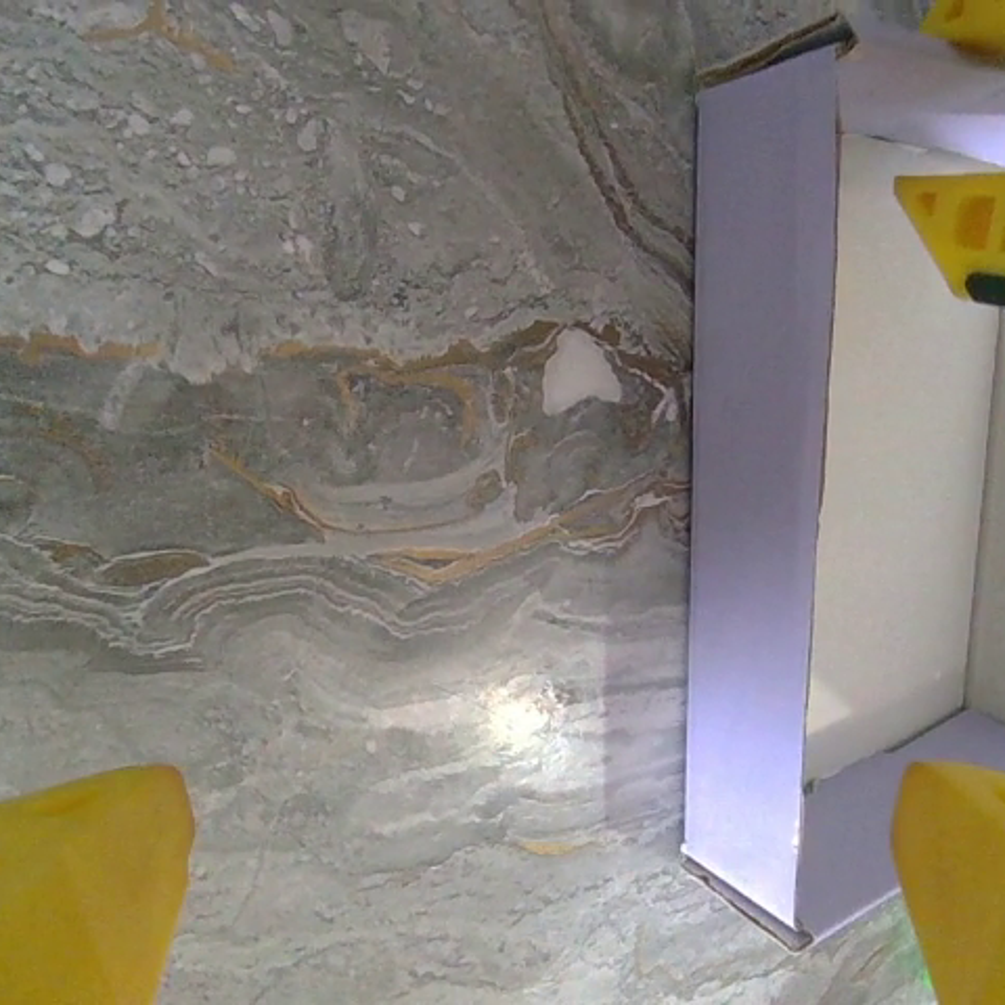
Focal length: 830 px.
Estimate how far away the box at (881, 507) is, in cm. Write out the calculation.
Physical size ≈ 20.2 cm
Endpoints: (830, 935), (937, 45)
Size in pixels = √((937 − 830)² + (935 − 45)²) = 896 px
Distance = focal length × physical size ÷ size in pixels = 830 × 20.2 ÷ 896 = 18.7 cm
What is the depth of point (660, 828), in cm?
21.9
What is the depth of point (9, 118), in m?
0.117
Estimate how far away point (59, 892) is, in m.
0.070
